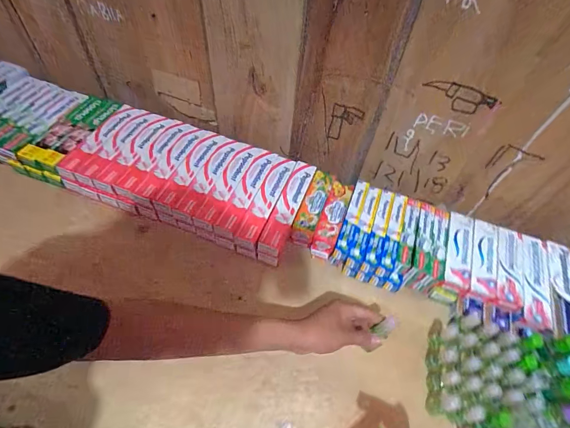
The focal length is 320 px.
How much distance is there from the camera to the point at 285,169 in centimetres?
70.4

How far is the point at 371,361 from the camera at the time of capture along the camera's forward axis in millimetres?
599

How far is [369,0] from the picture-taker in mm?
504

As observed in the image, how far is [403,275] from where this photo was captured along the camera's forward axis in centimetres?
61.0

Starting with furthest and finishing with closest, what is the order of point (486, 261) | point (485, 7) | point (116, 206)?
point (116, 206)
point (486, 261)
point (485, 7)

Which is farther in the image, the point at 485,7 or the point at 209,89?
the point at 209,89

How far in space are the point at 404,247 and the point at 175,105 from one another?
63.5 cm

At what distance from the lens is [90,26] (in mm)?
758

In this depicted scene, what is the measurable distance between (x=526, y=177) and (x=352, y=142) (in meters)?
0.34

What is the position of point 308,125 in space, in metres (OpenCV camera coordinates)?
(0.050, -0.189, 0.697)

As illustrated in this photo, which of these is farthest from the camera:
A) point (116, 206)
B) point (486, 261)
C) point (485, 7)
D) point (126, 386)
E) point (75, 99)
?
point (75, 99)

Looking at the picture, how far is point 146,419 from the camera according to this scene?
0.49 metres

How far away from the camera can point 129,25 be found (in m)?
0.72

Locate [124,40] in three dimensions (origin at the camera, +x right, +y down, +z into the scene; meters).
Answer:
(-0.372, -0.404, 0.753)

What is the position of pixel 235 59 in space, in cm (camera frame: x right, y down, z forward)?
(-10.2, -32.0, 67.3)

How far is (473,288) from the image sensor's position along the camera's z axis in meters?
0.58

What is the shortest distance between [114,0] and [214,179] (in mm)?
438

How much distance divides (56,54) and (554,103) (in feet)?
3.69

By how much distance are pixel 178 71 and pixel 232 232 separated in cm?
40.5

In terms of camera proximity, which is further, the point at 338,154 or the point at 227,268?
the point at 338,154

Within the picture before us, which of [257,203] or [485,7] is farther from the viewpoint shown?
[257,203]

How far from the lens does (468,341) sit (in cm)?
54.1

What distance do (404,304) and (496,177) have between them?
0.31m
